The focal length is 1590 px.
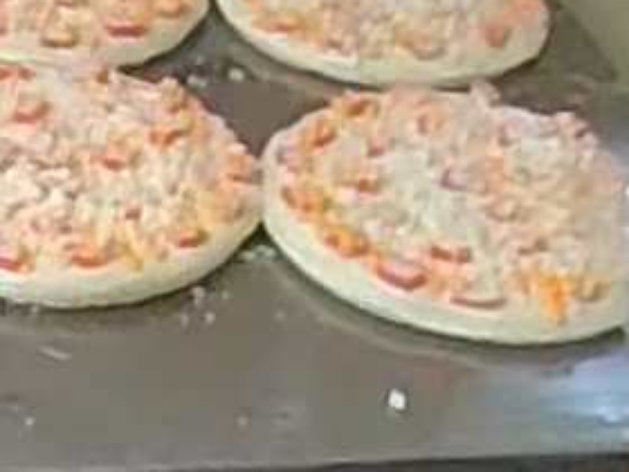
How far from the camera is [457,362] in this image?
2.484ft

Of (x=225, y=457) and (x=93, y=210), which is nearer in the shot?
(x=225, y=457)

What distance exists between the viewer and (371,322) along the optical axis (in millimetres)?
765

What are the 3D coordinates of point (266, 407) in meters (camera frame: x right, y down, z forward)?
(-0.021, 0.075, 0.694)

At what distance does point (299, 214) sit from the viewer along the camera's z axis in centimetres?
78.5

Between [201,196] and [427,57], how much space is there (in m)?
0.210

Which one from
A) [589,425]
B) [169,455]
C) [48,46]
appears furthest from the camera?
[48,46]

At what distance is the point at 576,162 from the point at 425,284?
0.142m

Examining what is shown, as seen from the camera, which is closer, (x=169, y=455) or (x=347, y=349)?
(x=169, y=455)

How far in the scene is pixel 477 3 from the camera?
1000 millimetres

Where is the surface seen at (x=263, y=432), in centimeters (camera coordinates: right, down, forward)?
(-2.1, 8.3, 67.7)

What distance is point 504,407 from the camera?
0.734m

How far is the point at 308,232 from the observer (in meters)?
0.776

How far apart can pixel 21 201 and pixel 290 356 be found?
0.483 ft

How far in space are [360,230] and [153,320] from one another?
4.50 inches

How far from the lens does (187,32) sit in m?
0.940

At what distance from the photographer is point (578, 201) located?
83.6cm

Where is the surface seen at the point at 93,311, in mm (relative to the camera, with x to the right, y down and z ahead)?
(-101, 35, 724)

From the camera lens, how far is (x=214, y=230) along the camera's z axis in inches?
29.81

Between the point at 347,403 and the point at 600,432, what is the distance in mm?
110

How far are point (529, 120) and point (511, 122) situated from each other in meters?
0.010

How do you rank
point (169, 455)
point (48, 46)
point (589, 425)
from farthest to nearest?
point (48, 46), point (589, 425), point (169, 455)
